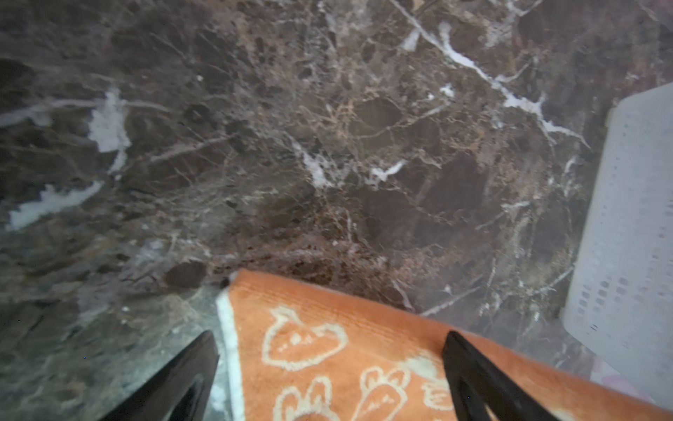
you're the gripper. is the orange towel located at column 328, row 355 less than 4.6 inches from your fingertips? Return a boolean. True
